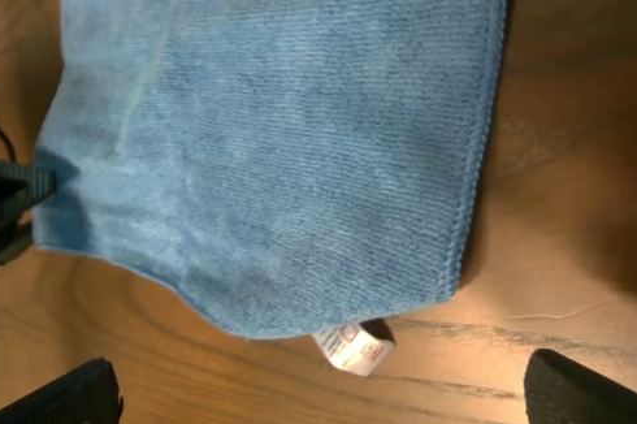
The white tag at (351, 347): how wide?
Something like 1.1 inches.
